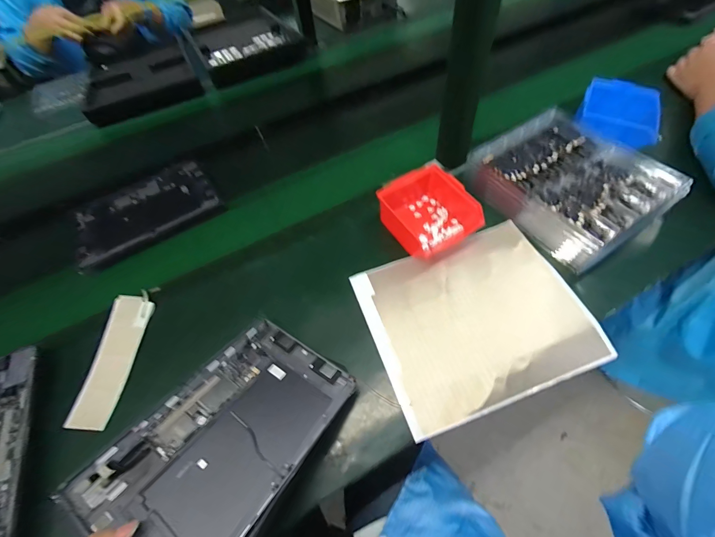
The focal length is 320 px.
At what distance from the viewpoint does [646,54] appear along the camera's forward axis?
1.918 ft

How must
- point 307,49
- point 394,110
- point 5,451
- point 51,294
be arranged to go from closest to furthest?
point 5,451 → point 51,294 → point 307,49 → point 394,110

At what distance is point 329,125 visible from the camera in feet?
3.418

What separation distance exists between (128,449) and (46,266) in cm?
52.2

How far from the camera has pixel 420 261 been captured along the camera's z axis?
1.767ft

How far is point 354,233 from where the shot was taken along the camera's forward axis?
0.582m

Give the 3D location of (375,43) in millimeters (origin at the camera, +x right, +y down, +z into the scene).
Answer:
(62, -761, 1069)

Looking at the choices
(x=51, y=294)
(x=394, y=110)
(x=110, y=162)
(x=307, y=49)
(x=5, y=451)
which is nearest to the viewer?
(x=5, y=451)

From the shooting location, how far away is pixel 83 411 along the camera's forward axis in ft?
1.374

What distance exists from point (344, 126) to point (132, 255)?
775 millimetres

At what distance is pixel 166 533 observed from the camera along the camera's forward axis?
0.914 feet

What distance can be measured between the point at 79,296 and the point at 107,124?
550mm

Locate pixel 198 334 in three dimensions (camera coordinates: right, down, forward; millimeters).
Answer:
(-247, 102, 490)

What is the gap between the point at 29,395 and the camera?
411 millimetres

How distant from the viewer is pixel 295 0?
89.5 cm

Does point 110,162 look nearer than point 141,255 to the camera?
No

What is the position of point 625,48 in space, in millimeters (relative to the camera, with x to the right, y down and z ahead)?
(506, -415, 597)

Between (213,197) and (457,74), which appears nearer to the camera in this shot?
(457,74)

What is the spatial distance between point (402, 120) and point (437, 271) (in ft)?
2.591

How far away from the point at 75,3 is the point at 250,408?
4.780 ft

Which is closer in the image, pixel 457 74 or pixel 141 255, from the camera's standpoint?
pixel 457 74

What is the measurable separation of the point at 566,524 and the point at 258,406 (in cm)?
38.8

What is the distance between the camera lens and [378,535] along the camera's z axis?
42.9 cm
